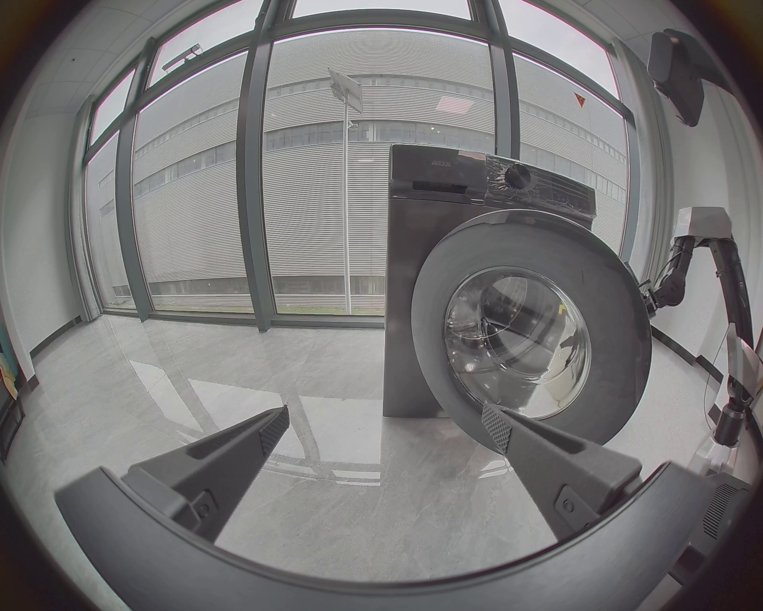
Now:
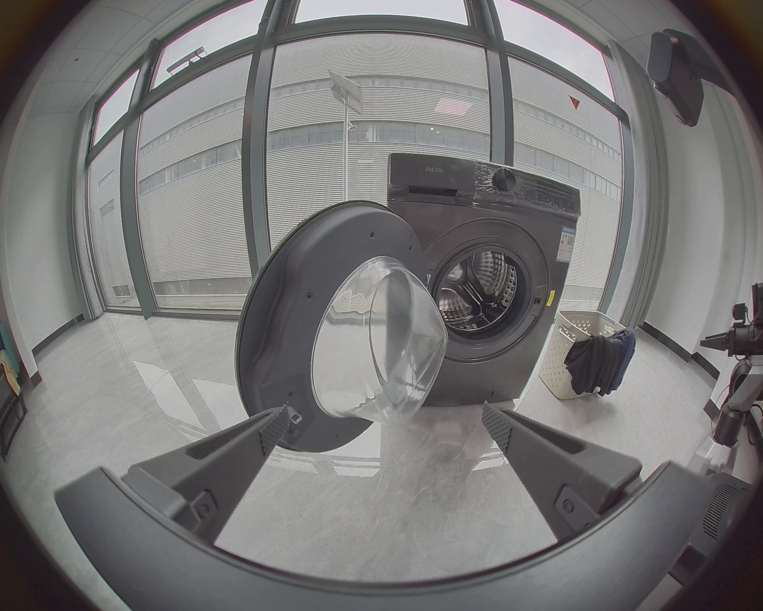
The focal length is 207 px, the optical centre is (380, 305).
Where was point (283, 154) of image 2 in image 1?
[281, 154]
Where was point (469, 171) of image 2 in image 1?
[480, 165]
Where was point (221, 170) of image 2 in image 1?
[220, 170]
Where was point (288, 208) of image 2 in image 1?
[286, 208]
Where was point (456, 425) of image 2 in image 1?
[461, 438]
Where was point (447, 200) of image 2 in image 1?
[455, 197]
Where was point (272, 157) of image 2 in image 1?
[271, 157]
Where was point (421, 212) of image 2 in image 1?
[427, 211]
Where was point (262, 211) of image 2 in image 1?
[259, 211]
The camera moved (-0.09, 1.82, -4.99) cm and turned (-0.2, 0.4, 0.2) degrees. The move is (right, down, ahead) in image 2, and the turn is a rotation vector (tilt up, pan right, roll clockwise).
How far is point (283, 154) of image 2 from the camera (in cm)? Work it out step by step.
Match in image 1: (281, 154)
Lens distortion: too large to triangulate
Depth ≈ 101.9 cm
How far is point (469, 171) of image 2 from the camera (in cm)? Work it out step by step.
Match in image 1: (480, 165)
Lens distortion: too large to triangulate
Depth ≈ 42.8 cm
